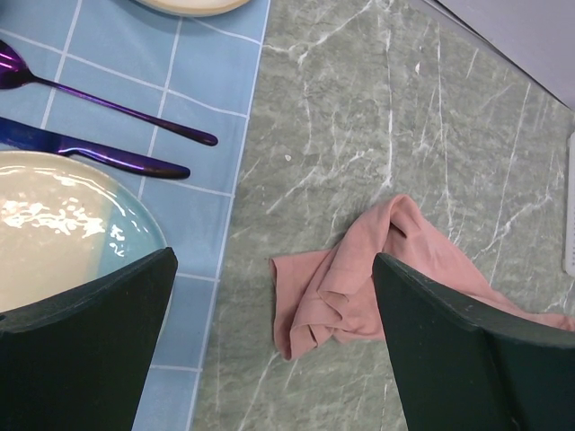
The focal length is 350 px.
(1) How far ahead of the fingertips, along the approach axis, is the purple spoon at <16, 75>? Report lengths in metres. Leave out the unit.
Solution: 0.168
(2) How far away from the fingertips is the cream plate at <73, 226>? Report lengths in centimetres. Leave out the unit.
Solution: 21.1
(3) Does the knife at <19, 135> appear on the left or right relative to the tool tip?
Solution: left
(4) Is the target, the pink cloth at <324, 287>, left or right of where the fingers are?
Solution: right
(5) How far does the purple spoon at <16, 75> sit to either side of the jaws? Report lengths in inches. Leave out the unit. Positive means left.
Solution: 7.9
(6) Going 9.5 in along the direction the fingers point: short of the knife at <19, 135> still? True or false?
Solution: False.
